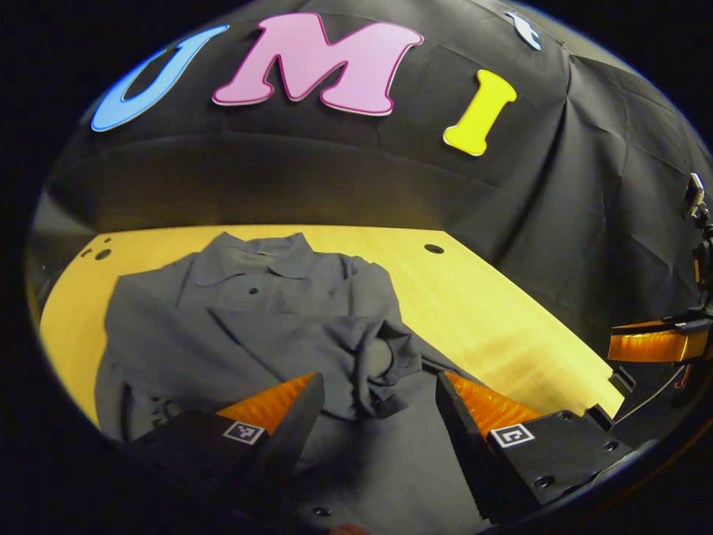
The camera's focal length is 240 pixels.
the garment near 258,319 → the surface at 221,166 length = 374 mm.
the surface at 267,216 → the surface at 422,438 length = 557 mm.
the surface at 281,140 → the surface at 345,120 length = 133 mm.
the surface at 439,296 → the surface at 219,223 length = 528 mm.
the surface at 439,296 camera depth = 402 mm.
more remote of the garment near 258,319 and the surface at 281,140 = The surface at 281,140.
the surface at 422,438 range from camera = 160 mm.
